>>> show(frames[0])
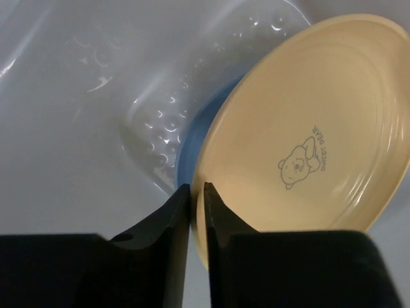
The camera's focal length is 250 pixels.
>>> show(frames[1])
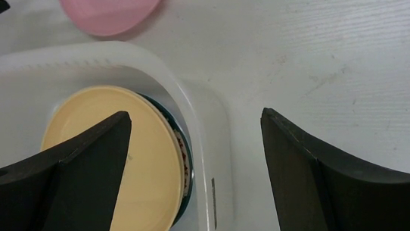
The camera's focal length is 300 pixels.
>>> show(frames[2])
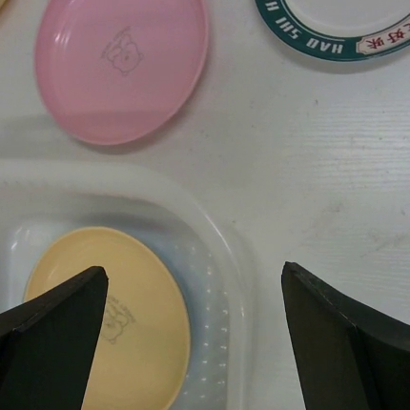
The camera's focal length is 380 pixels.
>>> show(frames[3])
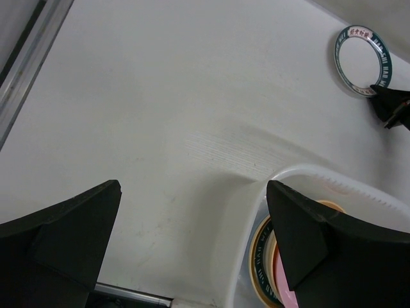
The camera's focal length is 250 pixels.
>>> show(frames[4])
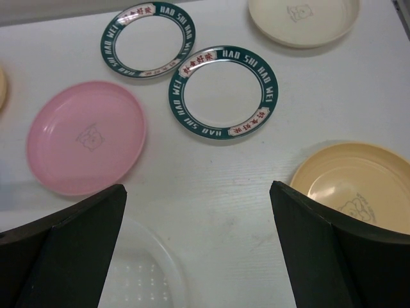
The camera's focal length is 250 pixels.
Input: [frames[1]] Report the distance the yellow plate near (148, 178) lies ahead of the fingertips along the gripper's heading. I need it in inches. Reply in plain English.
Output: Ignoring sideways offset, the yellow plate near (148, 178) is ahead of the fingertips along the gripper's axis by 2.1 inches.
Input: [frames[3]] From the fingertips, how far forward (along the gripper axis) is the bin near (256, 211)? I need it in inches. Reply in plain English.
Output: The approach depth from the fingertips to the bin near (256, 211) is about 2.9 inches.
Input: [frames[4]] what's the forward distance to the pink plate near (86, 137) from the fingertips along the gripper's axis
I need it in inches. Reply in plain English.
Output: Measured along the approach axis, the fingertips are short of the pink plate near (86, 137) by 8.4 inches.
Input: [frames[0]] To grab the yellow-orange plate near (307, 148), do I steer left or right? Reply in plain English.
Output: Relative to the end effector, the yellow-orange plate near (307, 148) falls on the right.
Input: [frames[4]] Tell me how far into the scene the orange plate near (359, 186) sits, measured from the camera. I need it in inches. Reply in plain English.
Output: Seen from the camera, the orange plate near (359, 186) lies at a depth of 14.2 inches.
